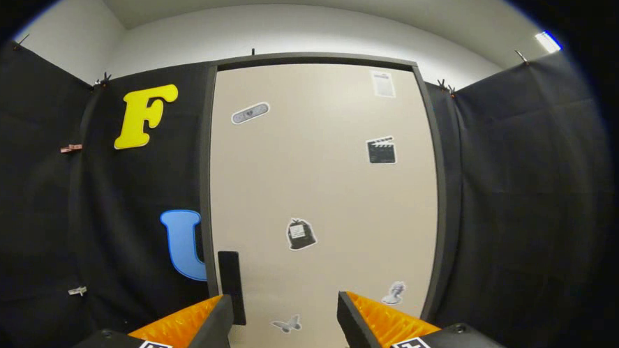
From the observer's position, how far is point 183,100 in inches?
31.13

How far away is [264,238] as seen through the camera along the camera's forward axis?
318mm

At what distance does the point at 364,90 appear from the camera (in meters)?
0.36

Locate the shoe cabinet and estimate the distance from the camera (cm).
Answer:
(322, 218), 32.7 cm

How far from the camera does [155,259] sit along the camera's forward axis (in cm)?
65.7

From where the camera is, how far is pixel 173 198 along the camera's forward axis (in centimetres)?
72.3

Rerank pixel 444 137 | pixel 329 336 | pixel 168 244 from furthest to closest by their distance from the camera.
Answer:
1. pixel 444 137
2. pixel 168 244
3. pixel 329 336

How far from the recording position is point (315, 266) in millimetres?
317

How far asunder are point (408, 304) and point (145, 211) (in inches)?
35.03

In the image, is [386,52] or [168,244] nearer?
[168,244]

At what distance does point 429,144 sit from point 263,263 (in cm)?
35.1

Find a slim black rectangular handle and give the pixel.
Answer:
(232,285)

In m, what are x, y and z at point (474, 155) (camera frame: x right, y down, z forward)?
(0.837, -0.134, 0.935)

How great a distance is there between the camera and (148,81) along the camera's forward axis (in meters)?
0.78

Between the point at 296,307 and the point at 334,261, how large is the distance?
11.0 centimetres

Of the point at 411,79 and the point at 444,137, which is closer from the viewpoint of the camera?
the point at 411,79

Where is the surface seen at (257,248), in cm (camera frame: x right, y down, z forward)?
(-7.7, 12.6, 31.6)

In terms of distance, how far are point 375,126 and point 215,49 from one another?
984 mm

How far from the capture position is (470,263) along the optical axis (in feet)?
2.71
